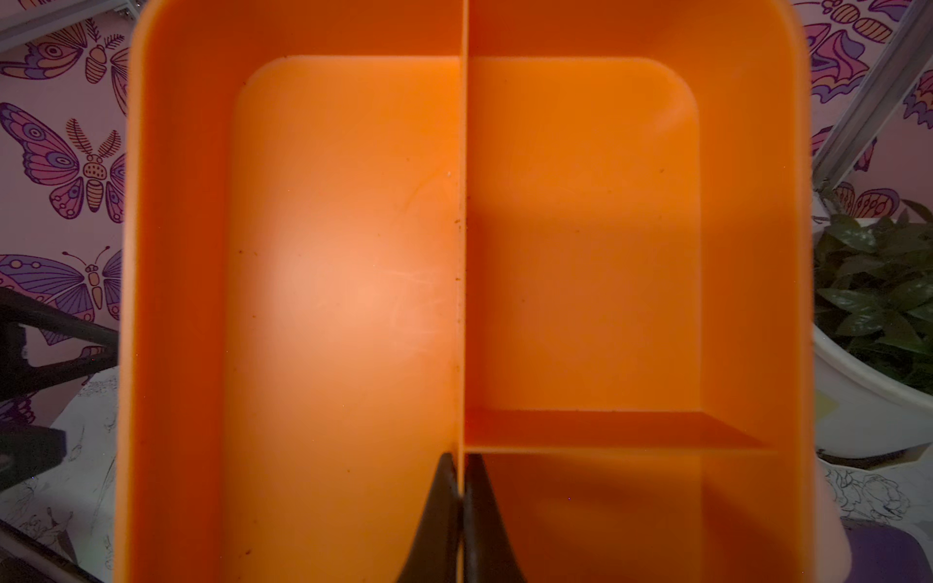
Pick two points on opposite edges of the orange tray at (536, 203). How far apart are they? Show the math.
Physical span ≈ 16.0 cm
Edge pixels: (124, 291), (810, 291)
Span in pixels = 810 - 124 = 686 px
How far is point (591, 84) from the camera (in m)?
0.101
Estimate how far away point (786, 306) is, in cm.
7.9
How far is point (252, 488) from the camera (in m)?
0.099
